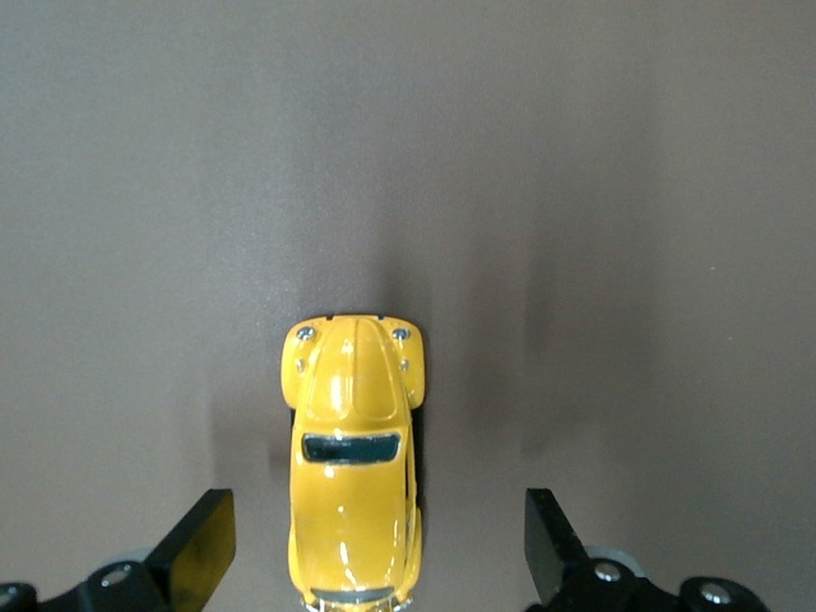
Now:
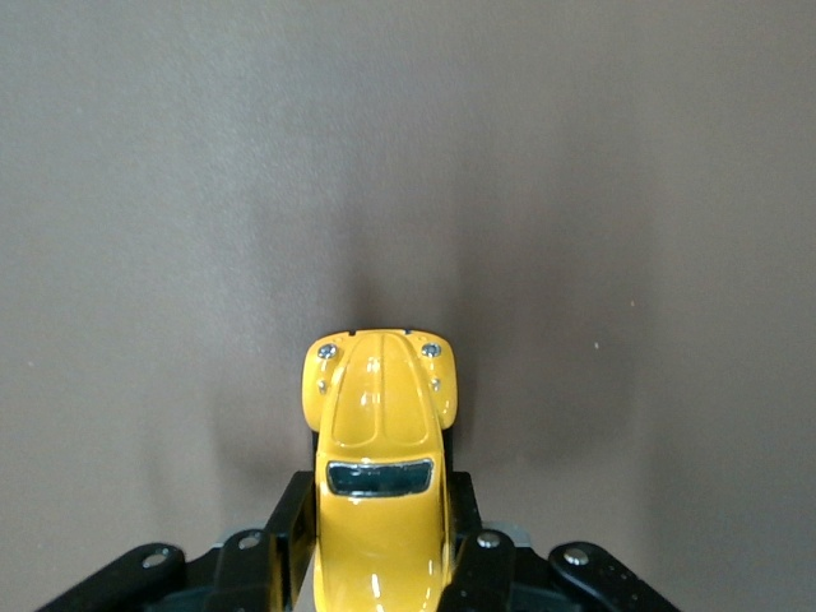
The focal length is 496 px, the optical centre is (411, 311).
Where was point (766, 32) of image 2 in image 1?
[736, 451]
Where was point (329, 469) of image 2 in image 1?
moved
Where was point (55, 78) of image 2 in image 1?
[143, 489]
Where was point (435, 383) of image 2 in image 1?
moved
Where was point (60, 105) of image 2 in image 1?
[146, 508]
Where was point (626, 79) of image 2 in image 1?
[616, 488]
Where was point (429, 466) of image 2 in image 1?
moved
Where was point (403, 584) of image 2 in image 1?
moved
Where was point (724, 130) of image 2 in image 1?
[699, 527]
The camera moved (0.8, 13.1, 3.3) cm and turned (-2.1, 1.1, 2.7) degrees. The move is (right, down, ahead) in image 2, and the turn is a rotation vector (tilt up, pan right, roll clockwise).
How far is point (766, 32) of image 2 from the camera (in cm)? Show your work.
Match in image 1: (736, 451)
Lens distortion: small
With the camera's turn undone = (736, 451) rotated by (2.1, -1.1, -2.7) degrees = (725, 415)
Disparity in y = 415 - 32 = 383 px
Pixels from centre = 415 - 311 = 104 px
Depth = (focal length · move down - pixels from centre · move ahead) / disparity = (496 · 13.1 - 104 · 3.3) / 383 = (6497.6 - 343.2) / 383 = 6154.4 / 383 = 16.1 cm
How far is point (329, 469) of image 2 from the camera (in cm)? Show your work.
Match in image 1: it moved, so can't triangulate
Depth ≈ 13.5 cm
